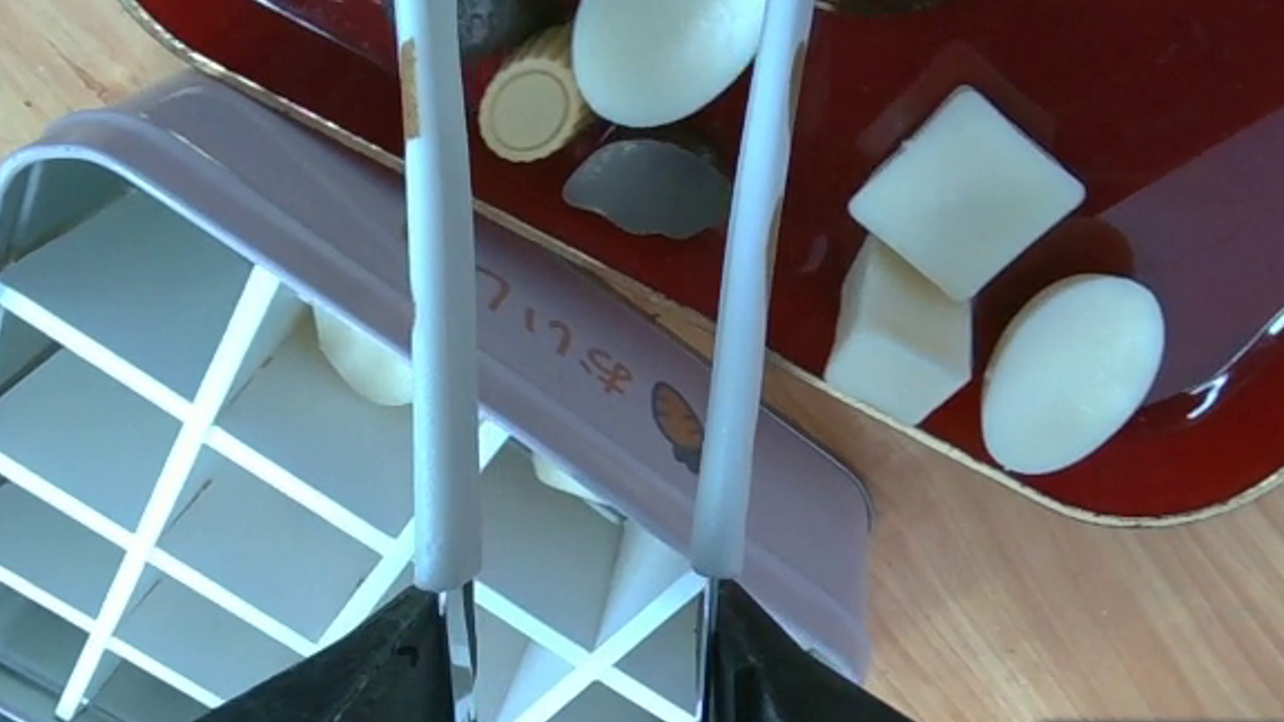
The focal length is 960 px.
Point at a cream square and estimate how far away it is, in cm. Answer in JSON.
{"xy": [961, 161], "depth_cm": 15.4}
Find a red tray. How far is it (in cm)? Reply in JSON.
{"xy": [1247, 210], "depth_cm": 16.8}
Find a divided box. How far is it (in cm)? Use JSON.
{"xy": [357, 210], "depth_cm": 17.0}
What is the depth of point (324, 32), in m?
0.180
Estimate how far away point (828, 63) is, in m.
0.166
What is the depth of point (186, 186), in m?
0.149
